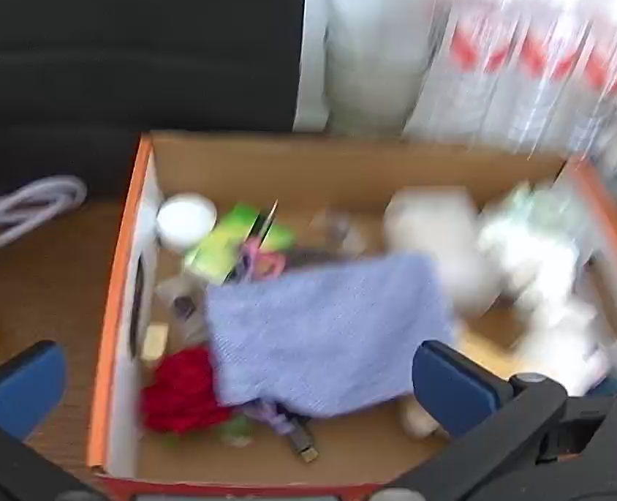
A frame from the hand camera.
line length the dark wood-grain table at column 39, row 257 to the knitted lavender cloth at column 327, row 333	22.0 centimetres
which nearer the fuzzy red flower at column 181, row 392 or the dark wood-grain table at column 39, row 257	the fuzzy red flower
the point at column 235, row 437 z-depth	30.7 centimetres
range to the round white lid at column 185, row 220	38.5 centimetres
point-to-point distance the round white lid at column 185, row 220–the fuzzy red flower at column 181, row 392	14.2 centimetres
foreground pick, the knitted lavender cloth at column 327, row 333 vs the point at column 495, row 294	the knitted lavender cloth at column 327, row 333
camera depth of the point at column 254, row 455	30.1 centimetres
